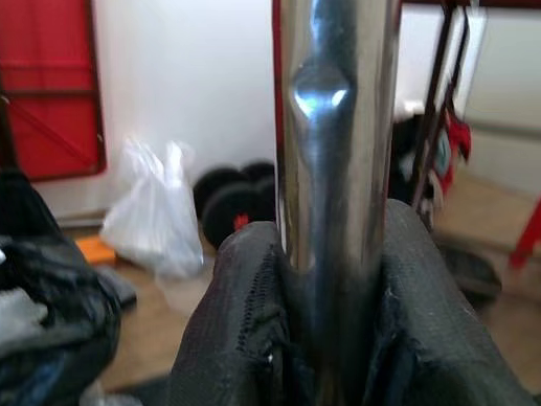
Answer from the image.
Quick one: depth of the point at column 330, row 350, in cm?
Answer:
6.8cm
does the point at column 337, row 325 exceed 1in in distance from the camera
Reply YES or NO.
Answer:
YES
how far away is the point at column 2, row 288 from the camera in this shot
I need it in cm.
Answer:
68.9cm
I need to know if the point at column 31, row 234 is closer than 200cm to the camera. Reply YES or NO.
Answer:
YES
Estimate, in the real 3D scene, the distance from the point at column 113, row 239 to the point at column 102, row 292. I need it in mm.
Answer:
457mm
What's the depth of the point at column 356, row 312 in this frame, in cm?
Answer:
6.5cm
